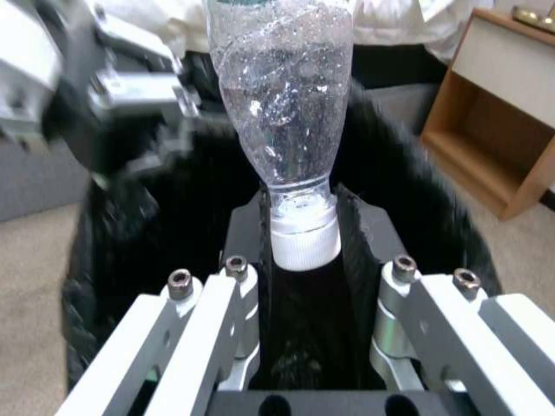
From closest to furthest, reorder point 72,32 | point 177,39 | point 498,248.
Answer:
point 72,32 → point 177,39 → point 498,248

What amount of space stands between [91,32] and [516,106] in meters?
1.201

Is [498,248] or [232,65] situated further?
[498,248]

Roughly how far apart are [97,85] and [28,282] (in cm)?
61.7

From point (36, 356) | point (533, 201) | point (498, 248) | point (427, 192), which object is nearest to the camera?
point (427, 192)

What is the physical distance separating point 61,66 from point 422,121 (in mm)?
1397

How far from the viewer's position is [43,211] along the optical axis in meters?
0.662

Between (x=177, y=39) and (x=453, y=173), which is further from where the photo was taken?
(x=453, y=173)

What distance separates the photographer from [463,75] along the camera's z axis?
105.3cm

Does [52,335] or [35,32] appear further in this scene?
[52,335]

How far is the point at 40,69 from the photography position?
13.0cm

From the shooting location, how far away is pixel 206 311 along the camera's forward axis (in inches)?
2.70

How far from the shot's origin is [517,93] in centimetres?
92.2

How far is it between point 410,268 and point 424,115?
4.532 ft

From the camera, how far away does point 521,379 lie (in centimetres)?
5.2

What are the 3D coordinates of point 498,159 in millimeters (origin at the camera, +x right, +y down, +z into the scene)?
(909, -149, 1154)

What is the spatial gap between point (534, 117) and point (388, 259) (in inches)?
45.39

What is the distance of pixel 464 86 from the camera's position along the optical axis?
117.3 centimetres

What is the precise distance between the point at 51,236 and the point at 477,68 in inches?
53.74

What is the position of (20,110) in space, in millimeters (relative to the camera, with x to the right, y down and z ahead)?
(-125, -36, 136)

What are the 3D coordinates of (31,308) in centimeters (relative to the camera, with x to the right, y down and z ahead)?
(-47.4, 14.5, 53.4)

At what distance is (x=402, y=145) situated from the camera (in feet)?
0.569

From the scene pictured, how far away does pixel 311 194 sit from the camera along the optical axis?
12.4cm
